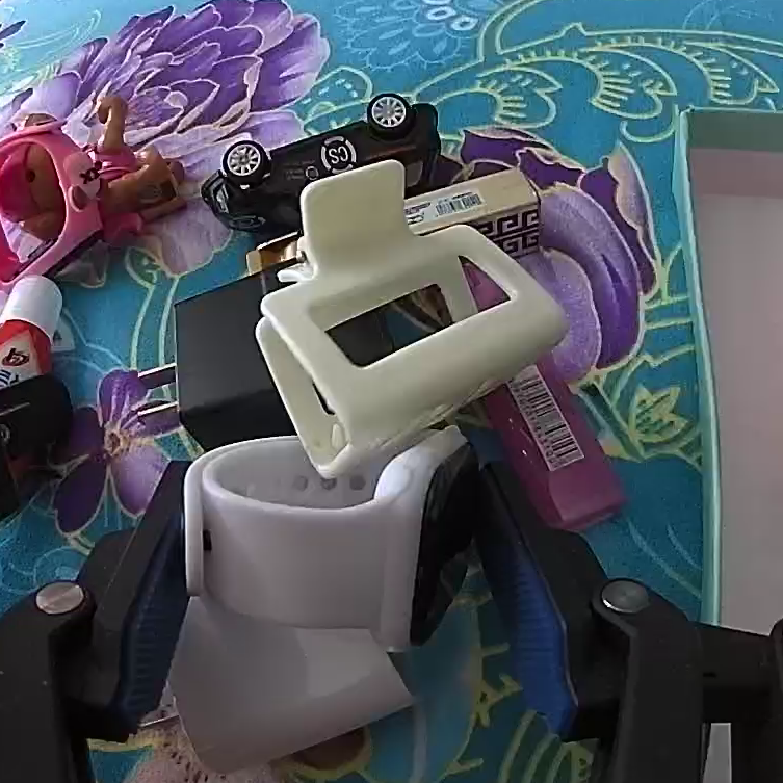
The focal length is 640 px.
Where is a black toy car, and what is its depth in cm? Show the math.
Location: (259, 186)
Edge pixels: (205, 202), (438, 131)
Span in pixels = sqrt((438 - 205)**2 + (202 - 131)**2) = 244 px
Physical span ~ 7.0 cm
Distance = focal length * physical span / span in pixels = 640 * 7.0 / 244 = 18.4 cm
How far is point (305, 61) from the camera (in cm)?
25.5
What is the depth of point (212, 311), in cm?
15.4
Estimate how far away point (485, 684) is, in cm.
11.0
